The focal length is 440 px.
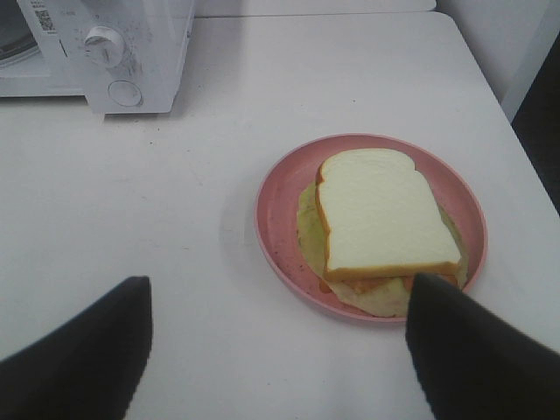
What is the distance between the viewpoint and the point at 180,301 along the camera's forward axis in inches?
15.05

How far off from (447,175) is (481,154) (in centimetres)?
8.3

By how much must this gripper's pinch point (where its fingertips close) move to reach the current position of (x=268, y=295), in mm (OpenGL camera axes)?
(-10, -59, -263)

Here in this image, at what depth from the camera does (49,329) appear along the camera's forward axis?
0.369m

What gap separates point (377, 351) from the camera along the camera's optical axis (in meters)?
0.351

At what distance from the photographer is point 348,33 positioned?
2.131 feet

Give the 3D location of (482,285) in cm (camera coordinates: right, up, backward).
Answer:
(17.8, -8.2, -38.8)

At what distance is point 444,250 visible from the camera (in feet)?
1.164

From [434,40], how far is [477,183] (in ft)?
0.894

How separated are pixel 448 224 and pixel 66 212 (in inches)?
14.56

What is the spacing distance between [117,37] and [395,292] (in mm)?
354

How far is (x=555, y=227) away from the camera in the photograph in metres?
0.428

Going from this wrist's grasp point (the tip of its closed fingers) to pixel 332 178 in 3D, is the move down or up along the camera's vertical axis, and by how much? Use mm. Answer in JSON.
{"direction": "up", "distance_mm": 44}

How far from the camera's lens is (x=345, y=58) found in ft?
2.006

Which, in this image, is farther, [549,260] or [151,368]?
[549,260]

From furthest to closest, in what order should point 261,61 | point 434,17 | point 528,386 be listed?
point 434,17 > point 261,61 > point 528,386

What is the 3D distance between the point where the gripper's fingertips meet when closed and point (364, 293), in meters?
0.257

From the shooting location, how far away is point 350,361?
0.346 meters

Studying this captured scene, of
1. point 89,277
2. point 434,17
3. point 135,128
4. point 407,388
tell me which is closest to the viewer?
point 407,388

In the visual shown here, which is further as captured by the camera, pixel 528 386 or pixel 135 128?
pixel 135 128

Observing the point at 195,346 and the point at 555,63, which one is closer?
the point at 195,346

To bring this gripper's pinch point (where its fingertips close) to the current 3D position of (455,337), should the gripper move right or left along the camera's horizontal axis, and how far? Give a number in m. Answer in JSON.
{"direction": "right", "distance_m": 0.037}

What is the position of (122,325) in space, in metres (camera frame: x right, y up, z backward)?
(-0.035, -0.029, -0.098)

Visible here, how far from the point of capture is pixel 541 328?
0.363 metres

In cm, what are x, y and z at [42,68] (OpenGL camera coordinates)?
(-25.9, 13.6, -48.2)

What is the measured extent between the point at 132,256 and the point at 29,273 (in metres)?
0.092

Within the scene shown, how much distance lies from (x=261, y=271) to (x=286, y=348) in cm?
7.4
